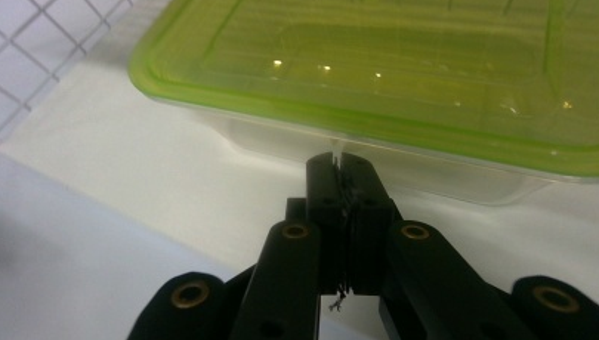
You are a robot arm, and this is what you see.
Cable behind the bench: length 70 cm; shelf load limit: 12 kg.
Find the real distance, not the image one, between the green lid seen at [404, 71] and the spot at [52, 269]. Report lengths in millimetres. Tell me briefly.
About 196 millimetres apart.
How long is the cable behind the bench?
The cable behind the bench is 70 cm long.
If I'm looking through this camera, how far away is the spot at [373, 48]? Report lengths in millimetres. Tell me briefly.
Its depth is about 165 millimetres.
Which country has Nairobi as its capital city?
Nairobi is the capital city of Kenya.
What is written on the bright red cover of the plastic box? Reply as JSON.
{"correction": "The cover of the plastic box is green, not red, and no writing can be made out on it."}
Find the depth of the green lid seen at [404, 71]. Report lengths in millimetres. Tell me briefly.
Close to 156 millimetres.
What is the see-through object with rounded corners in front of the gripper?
a plastic storage container
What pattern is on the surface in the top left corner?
a grid of dark lines
